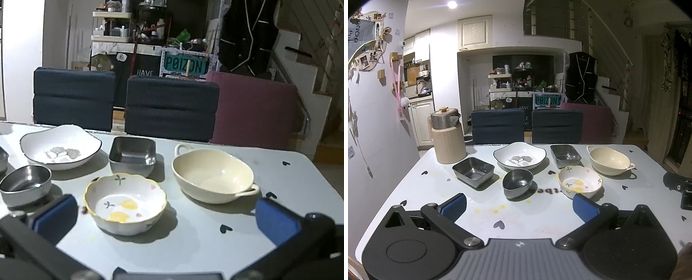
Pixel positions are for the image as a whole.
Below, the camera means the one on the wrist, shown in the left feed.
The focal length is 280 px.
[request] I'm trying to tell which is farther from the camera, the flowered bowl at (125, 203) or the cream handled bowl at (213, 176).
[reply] The cream handled bowl.
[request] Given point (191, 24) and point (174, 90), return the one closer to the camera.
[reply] Point (174, 90).
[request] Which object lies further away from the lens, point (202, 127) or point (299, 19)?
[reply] Point (299, 19).
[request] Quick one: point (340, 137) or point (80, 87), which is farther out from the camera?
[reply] Point (340, 137).
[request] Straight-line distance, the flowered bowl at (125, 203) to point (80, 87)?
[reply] About 79.6cm.
